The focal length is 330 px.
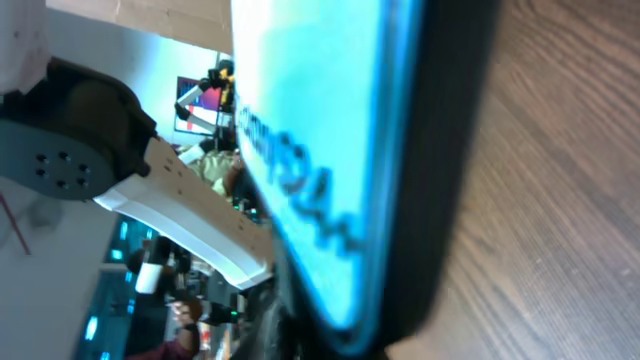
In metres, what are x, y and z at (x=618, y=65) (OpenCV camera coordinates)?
(0.192, -0.072, 0.205)

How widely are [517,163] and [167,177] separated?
297 mm

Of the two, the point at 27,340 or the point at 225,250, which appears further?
the point at 27,340

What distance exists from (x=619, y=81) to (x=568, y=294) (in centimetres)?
14.0

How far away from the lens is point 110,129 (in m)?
0.24

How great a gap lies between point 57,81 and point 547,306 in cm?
39.0

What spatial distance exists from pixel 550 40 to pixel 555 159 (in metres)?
0.10

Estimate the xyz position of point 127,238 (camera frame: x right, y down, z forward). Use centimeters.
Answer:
(-240.5, 76.3, 408.8)

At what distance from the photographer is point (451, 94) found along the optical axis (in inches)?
13.55

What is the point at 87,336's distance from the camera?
11.911 feet

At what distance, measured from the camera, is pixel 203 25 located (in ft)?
2.35

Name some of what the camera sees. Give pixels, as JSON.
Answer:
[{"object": "phone", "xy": [330, 150]}]

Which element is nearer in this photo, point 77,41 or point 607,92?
point 607,92

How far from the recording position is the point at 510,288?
25.0cm

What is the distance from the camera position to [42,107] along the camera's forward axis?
0.719 ft

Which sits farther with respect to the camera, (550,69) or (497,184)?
(497,184)

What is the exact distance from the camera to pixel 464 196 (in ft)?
1.01

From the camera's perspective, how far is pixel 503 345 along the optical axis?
0.25 metres
